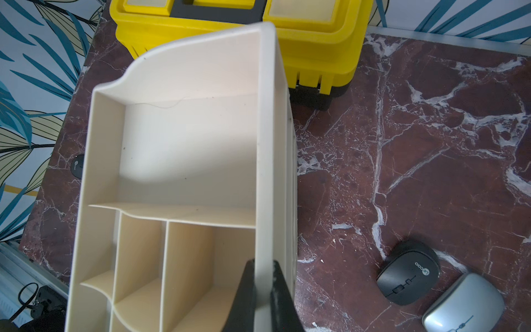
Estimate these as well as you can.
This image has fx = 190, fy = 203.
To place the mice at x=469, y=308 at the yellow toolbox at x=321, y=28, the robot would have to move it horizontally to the left in the image.
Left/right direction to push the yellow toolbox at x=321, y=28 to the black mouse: right.
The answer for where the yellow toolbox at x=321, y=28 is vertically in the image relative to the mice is up.
